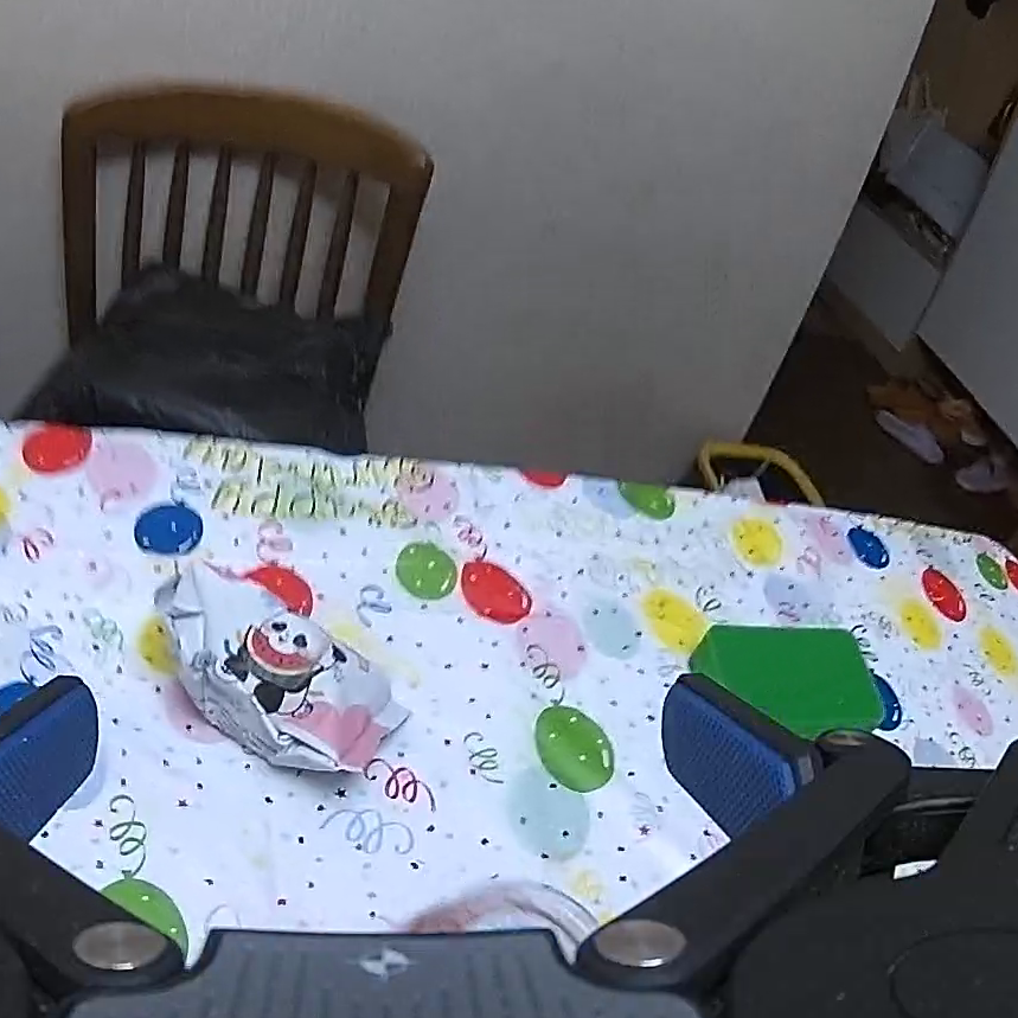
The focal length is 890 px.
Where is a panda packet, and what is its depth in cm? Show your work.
Pixel: (294, 696)
Endpoints: (157, 593), (373, 756)
Span in the image = √((373 − 157)² + (756 − 593)²) = 271 px
Physical span ≈ 11.5 cm
Distance from the camera = focal length × physical span / span in the image = 890 × 11.5 / 271 = 37.8 cm
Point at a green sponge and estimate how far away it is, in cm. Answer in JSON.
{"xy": [807, 679], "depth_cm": 42.9}
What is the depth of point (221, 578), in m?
0.408
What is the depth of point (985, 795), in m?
0.070
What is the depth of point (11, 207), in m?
1.003
